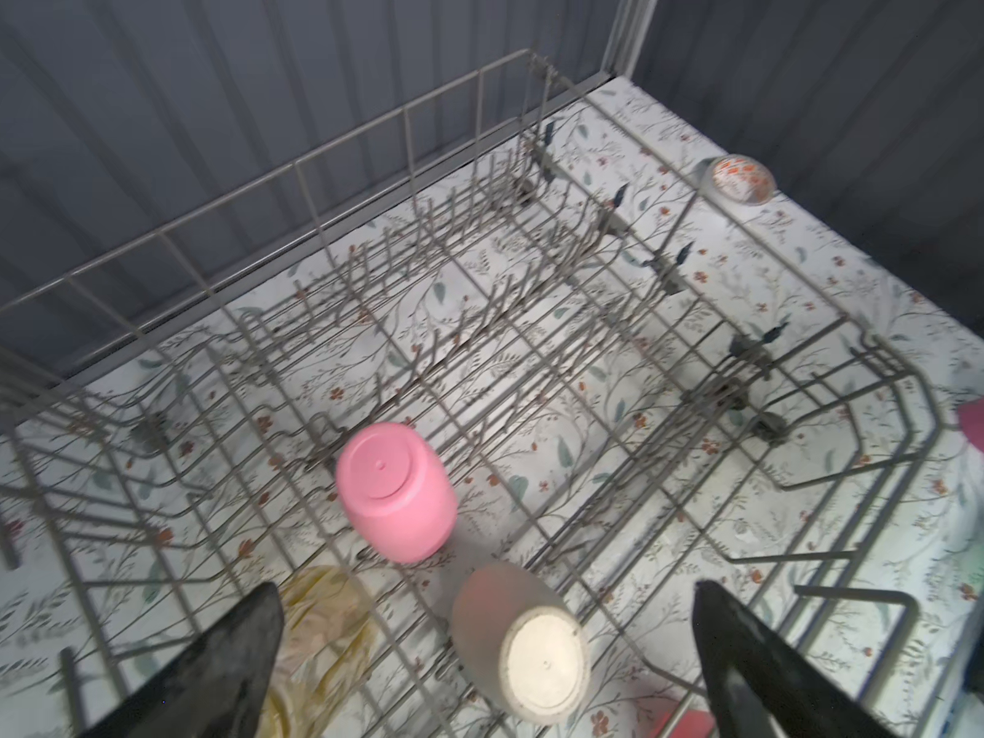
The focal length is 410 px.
how much do we translate the arm in the plane perpendicular to the gripper's axis to target the beige cup at 520,644
Report lengths in centimetres. Right 2.0 cm, down 13.5 cm
Can you see if the pink cup at 397,495 is left of the fingertips? (yes/no) Yes
